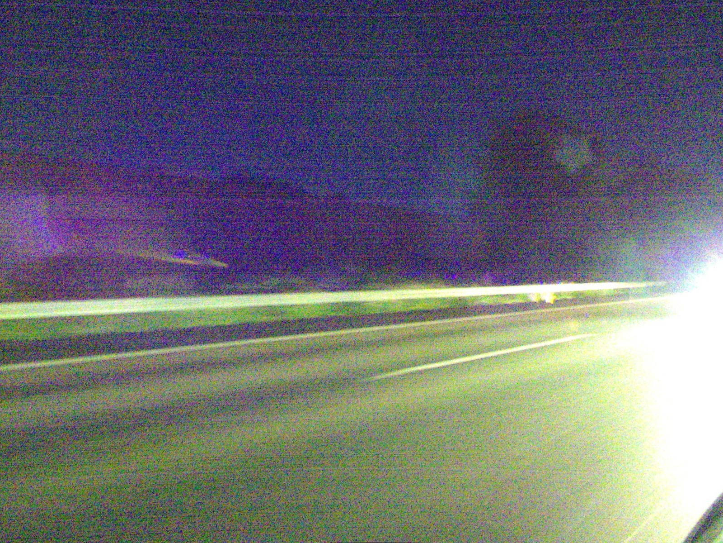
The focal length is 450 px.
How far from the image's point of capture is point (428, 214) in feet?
82.8

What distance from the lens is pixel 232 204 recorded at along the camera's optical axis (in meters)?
18.2

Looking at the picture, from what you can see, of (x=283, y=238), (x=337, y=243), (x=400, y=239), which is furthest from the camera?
(x=400, y=239)

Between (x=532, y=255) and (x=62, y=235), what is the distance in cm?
2863

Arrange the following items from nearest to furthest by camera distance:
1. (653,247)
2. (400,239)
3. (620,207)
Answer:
(400,239) → (620,207) → (653,247)

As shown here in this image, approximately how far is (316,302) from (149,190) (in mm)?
7500

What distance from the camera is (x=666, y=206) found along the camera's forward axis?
1695 inches

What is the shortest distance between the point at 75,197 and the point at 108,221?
45.4 inches

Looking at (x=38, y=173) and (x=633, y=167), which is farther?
(x=633, y=167)

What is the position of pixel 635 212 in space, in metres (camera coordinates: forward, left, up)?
(40.78, -25.51, 5.27)

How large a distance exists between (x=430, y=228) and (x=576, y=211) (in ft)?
31.1

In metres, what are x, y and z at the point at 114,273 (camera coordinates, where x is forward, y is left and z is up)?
(14.94, 8.04, -0.07)

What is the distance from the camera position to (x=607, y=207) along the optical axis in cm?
3176

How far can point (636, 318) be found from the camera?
1348 centimetres

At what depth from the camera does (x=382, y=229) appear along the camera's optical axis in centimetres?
2316

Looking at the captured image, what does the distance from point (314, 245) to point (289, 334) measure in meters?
10.7

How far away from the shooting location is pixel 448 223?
26.2 meters

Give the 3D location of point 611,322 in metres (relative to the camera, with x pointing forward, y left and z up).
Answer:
(12.49, -7.09, -1.39)

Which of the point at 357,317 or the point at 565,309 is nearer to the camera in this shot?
the point at 357,317

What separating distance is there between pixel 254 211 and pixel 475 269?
553 inches

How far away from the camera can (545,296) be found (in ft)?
74.8

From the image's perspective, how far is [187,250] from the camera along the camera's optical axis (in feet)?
56.7
